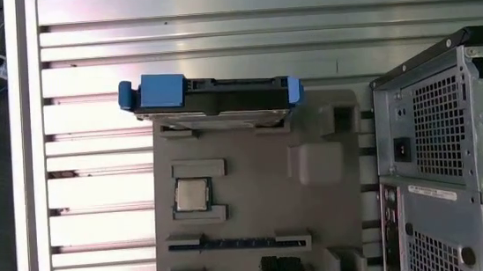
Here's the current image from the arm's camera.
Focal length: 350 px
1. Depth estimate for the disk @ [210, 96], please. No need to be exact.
It's roughly 22 cm from the lens.
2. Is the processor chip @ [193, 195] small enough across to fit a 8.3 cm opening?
Yes.
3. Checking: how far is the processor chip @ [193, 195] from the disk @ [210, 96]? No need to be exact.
About 16 cm.
